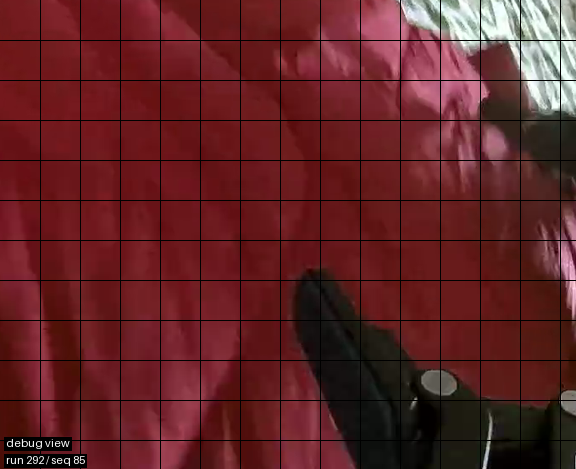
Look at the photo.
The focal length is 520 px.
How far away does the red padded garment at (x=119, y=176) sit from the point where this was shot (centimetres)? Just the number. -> 15.2
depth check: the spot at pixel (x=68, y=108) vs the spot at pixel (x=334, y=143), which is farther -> spot at pixel (x=334, y=143)
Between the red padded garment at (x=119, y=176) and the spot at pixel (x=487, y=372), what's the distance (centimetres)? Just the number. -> 16.7
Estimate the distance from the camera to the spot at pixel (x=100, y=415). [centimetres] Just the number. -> 12.7
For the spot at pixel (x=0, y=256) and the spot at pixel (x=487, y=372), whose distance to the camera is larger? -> spot at pixel (x=487, y=372)
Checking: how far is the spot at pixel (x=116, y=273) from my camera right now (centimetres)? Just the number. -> 14.1
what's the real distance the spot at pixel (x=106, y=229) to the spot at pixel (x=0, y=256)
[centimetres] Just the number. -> 3.2
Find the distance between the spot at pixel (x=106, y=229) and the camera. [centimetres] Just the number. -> 14.4
